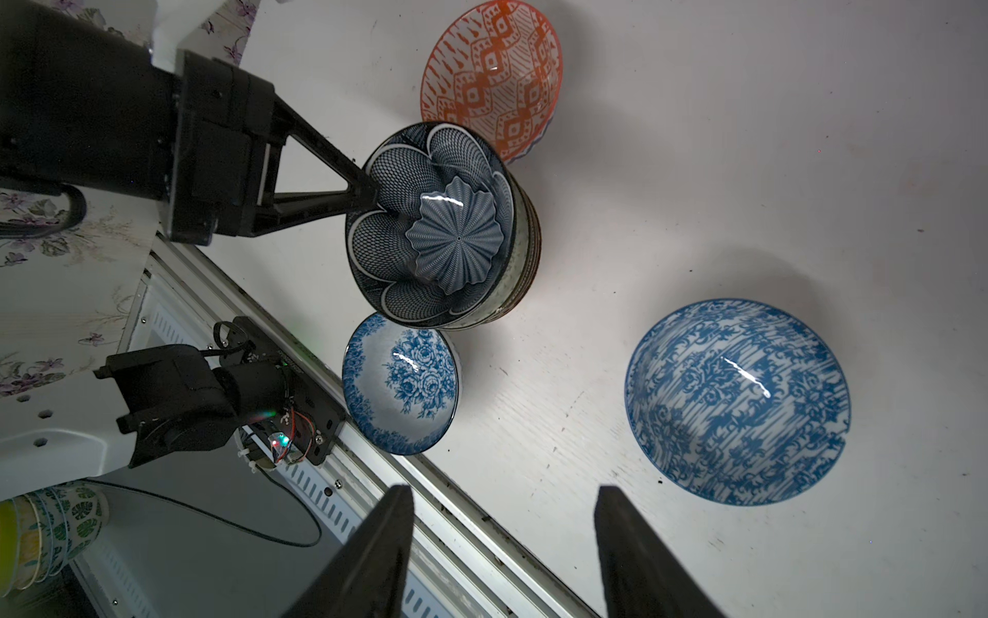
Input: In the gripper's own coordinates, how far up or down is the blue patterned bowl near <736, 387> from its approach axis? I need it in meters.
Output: down: 0.070 m
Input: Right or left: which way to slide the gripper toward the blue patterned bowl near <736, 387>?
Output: right
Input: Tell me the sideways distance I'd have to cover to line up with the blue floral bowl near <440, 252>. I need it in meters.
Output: left: 0.041 m
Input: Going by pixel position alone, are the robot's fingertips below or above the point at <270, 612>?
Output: above
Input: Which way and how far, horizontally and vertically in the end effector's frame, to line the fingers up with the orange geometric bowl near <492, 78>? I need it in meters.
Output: left: 0.006 m and up: 0.120 m
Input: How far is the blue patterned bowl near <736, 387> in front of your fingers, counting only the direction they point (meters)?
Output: 0.136 m
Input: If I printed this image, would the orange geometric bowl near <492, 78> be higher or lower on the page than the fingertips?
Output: higher
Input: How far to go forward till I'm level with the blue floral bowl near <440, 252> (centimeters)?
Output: 17.4 cm
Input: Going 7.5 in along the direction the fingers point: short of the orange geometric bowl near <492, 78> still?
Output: yep
